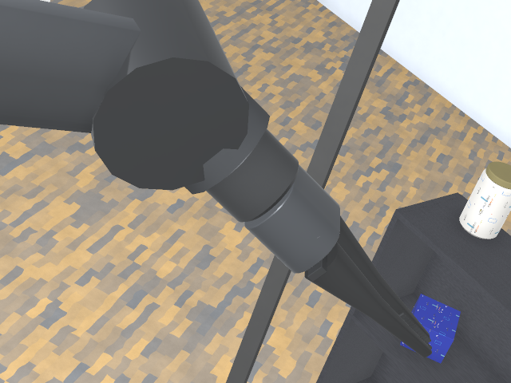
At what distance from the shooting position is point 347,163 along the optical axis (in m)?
3.232

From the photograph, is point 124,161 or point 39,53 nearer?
point 39,53

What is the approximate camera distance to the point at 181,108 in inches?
22.85

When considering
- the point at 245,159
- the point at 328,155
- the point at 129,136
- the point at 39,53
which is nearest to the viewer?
the point at 39,53

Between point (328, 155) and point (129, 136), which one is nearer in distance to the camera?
point (129, 136)

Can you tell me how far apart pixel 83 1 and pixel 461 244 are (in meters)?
2.236

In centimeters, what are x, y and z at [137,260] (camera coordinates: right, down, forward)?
(-31.4, 18.4, 251.1)

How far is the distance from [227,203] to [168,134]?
0.251 feet

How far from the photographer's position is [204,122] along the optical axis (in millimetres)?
591

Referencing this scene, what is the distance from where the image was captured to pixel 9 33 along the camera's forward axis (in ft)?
1.698

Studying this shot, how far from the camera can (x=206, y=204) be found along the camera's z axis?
2805mm

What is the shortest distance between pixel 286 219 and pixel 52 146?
7.495 ft

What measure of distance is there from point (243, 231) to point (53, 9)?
2.210 meters

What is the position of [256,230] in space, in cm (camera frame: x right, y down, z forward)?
(0.1, 2.6, 64.0)

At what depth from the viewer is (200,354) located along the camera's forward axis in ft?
7.526

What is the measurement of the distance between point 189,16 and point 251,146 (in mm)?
93

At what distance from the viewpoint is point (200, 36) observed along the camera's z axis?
1.941ft

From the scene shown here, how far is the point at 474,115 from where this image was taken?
3789 mm

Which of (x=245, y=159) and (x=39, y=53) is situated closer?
(x=39, y=53)

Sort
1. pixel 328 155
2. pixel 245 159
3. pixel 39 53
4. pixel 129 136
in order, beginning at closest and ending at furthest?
pixel 39 53 → pixel 129 136 → pixel 245 159 → pixel 328 155

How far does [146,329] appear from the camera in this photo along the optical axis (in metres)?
2.312

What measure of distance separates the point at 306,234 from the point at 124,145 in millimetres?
140

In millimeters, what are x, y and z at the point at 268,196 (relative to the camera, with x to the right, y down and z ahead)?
(9, 3, 632)
